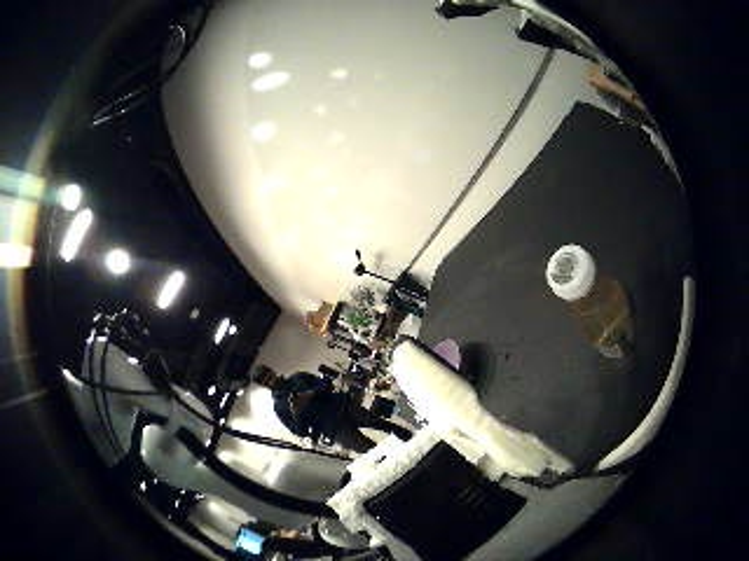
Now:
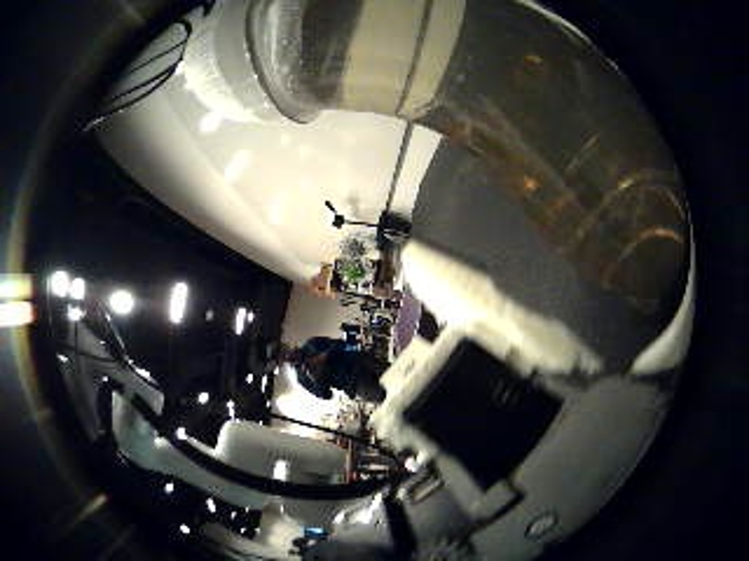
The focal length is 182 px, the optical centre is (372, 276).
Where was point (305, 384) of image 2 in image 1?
[282, 415]
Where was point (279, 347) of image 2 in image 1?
[262, 371]
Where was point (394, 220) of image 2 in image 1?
[411, 282]
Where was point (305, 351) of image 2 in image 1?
[290, 384]
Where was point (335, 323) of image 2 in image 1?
[315, 363]
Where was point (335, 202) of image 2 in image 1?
[364, 252]
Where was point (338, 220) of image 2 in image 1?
[359, 269]
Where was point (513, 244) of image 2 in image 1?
[532, 330]
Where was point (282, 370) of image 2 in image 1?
[246, 394]
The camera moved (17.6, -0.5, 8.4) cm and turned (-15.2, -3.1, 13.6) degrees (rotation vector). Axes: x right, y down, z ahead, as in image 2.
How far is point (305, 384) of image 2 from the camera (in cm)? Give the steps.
In image 1: (282, 415)
Lens distortion: too large to triangulate
Depth by eye ≈ 146.1 cm
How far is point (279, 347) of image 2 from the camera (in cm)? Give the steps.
In image 1: (262, 371)
Lens distortion: too large to triangulate
Depth by eye ≈ 153.0 cm
